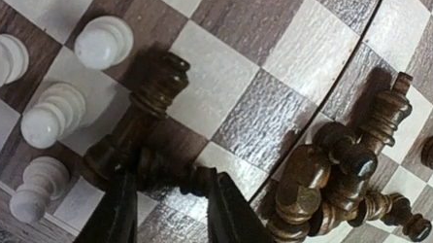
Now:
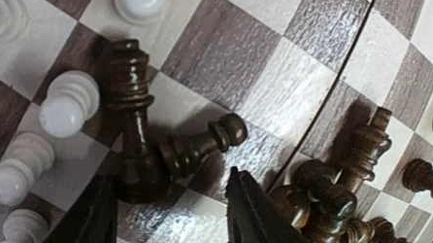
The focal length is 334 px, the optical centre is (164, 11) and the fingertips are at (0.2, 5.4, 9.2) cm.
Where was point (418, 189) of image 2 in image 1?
out of view
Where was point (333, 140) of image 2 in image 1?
[354, 104]
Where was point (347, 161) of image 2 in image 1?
[368, 125]
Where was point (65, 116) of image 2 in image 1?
[101, 46]
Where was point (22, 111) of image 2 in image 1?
[54, 54]
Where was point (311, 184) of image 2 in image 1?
[332, 144]
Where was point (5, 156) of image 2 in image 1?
[34, 99]
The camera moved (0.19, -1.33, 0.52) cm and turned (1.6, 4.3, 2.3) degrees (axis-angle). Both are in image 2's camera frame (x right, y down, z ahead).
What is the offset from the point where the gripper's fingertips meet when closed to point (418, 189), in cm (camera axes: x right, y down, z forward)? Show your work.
Match in image 1: out of view, so can't triangulate
Depth by eye ≈ 10.5 cm
Right of the camera ≈ 11.5 cm
Down from the camera ≈ 8.0 cm
Offset = (right, down, depth) - fingertips = (11.5, 8.0, 10.5) - (0.2, 5.4, 9.2) = (11.3, 2.6, 1.3) cm
Between the fingers? no
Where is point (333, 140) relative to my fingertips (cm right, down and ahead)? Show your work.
Match in image 1: (354, 104)
Lens distortion: too large to triangulate
Depth by eye ≈ 10.9 cm
Right of the camera ≈ 6.4 cm
Down from the camera ≈ 4.9 cm
Offset = (right, down, depth) - fingertips = (6.4, 4.9, 10.9) - (0.2, 5.4, 9.2) = (6.2, -0.5, 1.7) cm
Between the fingers? no
